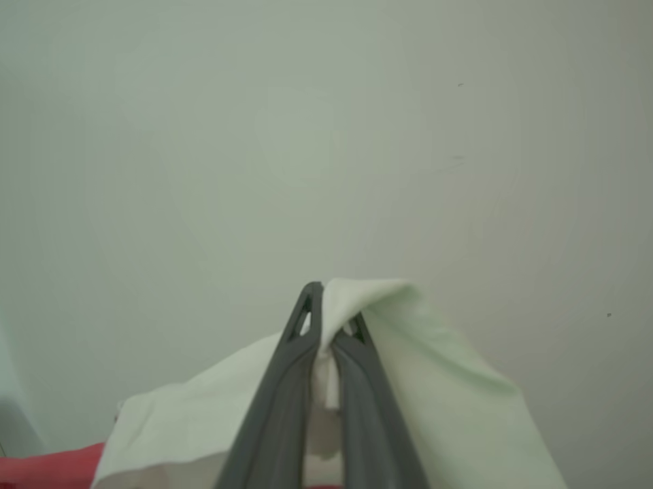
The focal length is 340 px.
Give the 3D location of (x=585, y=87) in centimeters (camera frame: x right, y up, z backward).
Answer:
(33.3, 20.2, -42.0)

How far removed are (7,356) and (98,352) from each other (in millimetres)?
275

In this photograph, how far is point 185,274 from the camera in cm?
59.4

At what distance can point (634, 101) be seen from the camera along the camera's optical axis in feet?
1.34

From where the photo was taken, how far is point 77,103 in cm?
59.1

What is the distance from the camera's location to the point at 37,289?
0.68 m

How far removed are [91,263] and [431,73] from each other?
26.58 inches

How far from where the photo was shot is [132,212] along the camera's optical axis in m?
0.60

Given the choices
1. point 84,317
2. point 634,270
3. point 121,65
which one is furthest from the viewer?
point 84,317

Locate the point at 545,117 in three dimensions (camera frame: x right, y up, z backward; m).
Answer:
(0.289, 0.168, -0.436)

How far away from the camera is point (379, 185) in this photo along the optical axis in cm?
49.4

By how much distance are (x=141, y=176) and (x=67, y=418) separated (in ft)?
1.88

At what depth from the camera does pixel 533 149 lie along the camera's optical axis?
445mm

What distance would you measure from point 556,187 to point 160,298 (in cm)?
65.9

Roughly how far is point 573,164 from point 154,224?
653 millimetres

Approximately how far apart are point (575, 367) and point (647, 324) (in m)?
0.11

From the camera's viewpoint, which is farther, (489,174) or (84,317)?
(84,317)

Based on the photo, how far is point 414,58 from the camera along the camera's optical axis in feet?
1.50

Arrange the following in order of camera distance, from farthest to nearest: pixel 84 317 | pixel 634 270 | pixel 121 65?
pixel 84 317
pixel 121 65
pixel 634 270

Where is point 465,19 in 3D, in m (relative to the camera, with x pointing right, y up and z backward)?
(0.182, 0.297, -0.434)

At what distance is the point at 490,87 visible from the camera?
0.44m

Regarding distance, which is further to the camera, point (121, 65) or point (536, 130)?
point (121, 65)
